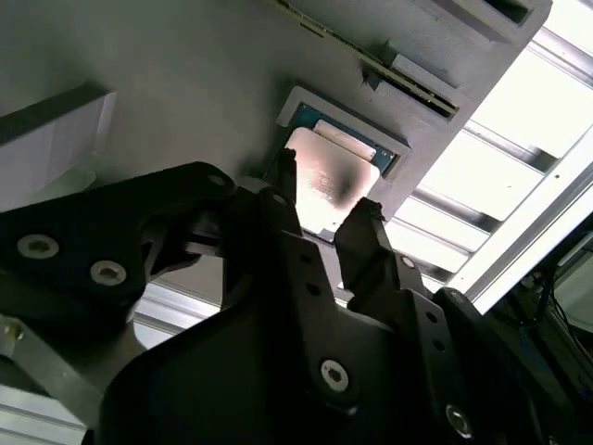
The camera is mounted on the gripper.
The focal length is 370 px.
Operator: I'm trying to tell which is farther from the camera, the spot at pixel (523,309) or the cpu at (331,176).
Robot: spot at pixel (523,309)
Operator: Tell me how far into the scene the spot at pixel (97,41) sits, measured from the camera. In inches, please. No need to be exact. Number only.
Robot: 6
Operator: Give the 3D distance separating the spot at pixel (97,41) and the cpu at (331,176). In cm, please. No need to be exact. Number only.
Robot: 11
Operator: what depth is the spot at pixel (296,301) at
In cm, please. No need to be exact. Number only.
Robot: 7
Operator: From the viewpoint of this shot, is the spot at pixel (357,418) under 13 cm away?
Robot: Yes.
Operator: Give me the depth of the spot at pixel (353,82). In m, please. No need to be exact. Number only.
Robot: 0.15
